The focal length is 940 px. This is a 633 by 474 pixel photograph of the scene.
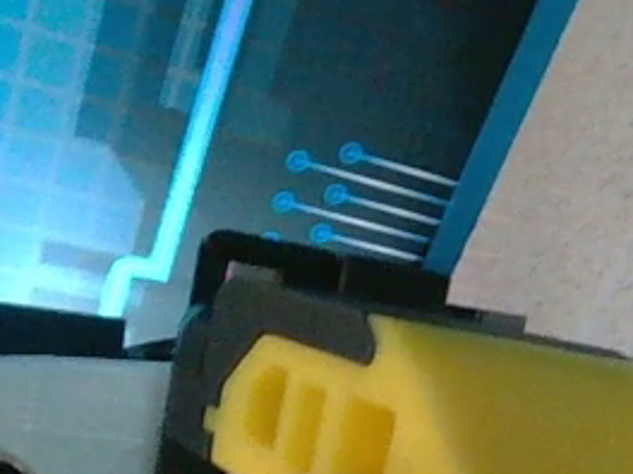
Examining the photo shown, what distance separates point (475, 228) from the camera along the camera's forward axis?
2.387 feet

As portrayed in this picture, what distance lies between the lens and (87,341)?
7.25 inches

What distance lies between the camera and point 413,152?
2.537ft

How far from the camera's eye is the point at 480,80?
29.76 inches

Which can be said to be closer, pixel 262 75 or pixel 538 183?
pixel 538 183

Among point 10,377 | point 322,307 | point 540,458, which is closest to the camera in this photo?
point 540,458

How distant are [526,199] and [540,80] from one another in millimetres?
97

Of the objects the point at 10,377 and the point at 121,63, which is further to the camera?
the point at 121,63

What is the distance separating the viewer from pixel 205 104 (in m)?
0.728

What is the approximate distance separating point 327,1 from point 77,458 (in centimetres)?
59.3

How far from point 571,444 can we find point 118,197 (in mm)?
681

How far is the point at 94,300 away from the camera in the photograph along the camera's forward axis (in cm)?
78.2

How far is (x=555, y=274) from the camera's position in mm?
606

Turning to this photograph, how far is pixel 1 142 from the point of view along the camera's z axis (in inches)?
28.06

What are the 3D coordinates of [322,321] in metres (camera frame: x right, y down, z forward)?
(0.001, 0.010, 0.111)

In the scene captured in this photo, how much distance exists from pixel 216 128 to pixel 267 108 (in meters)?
0.041

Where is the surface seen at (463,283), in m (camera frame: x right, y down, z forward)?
(0.114, 0.036, 0.722)

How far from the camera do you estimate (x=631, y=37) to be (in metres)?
0.592

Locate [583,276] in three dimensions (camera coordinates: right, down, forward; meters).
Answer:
(0.167, 0.024, 0.576)

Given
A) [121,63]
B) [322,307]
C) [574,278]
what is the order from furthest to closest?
[121,63] → [574,278] → [322,307]

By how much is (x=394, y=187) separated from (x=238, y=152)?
0.430 feet

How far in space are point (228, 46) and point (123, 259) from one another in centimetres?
18.9
